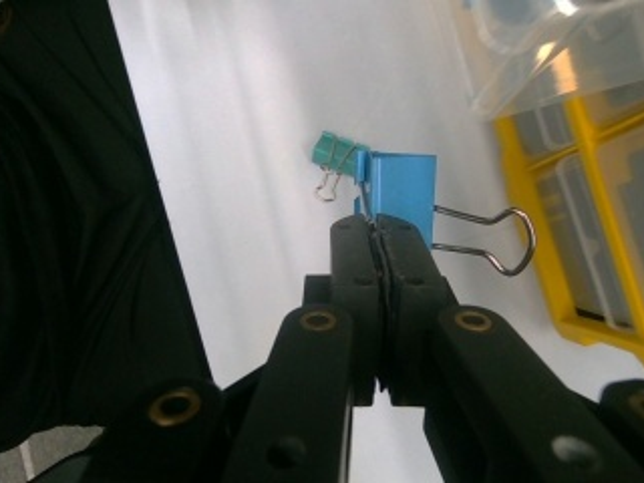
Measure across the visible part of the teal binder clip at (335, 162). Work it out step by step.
Real size ≈ 5.4 cm
Opposite edges: (322, 200), (343, 140)
Size in the image = √((343 − 322)² + (200 − 140)²) = 64 px
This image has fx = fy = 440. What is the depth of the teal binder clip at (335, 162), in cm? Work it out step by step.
Depth = focal length × real size / size in the image = 440 × 5.4 / 64 = 37.1 cm
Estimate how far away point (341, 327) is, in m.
0.074
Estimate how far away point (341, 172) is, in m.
0.366
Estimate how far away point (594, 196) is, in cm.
25.8
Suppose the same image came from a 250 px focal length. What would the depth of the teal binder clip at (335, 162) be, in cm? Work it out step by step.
Depth = focal length × real size / size in the image = 250 × 5.4 / 64 = 21.1 cm
